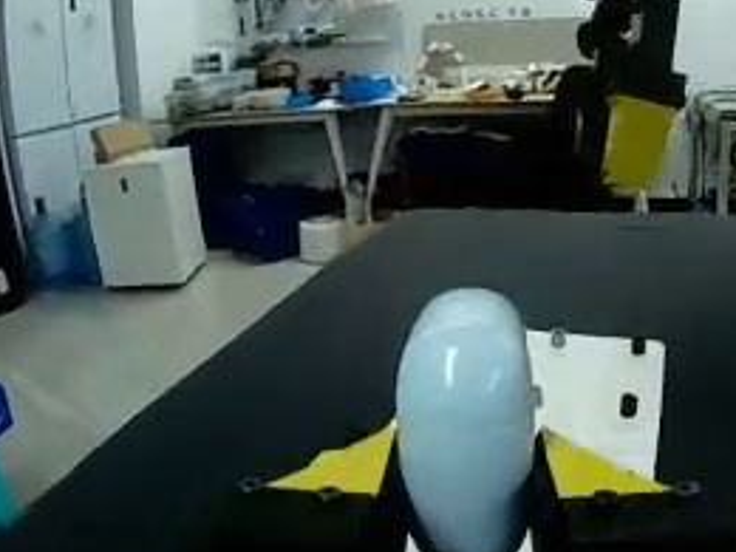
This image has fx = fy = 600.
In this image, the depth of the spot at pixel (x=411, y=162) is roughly 283.8cm.
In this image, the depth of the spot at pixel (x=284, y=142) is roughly 354.4cm.
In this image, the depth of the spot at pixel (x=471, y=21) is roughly 297.1cm.
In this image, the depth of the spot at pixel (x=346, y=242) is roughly 285.2cm.
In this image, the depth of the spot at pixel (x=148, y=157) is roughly 263.2cm.
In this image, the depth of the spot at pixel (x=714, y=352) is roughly 39.4cm.
